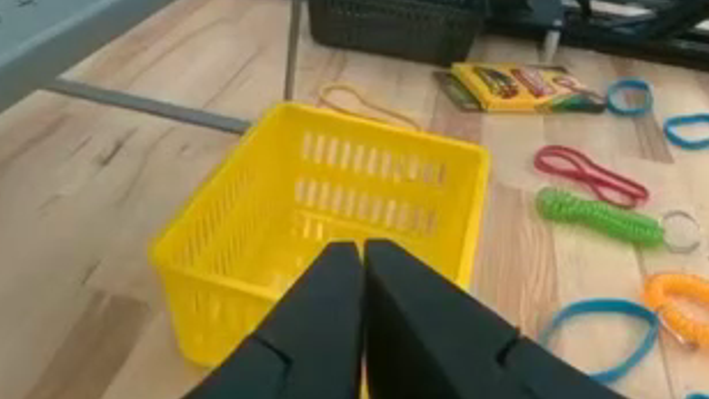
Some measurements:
### Depth-wise, the spot at pixel (677, 206) or the spot at pixel (102, 176): which comes first? Tell me briefly.
the spot at pixel (102, 176)

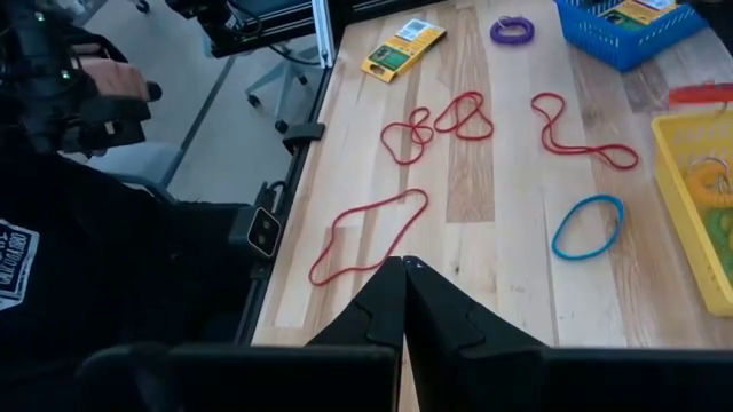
### Depth-wise, the spot at pixel (276, 137) or the spot at pixel (499, 149): which comes first? Tell me briefly.
the spot at pixel (499, 149)

